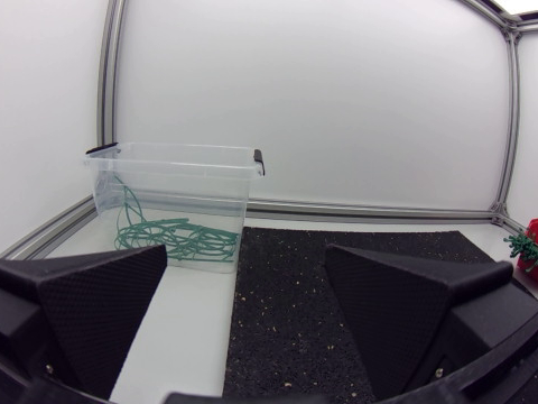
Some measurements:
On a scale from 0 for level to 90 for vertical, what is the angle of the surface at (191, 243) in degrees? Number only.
88
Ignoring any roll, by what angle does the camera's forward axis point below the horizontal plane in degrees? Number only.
20
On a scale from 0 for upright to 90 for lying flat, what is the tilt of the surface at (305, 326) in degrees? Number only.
90
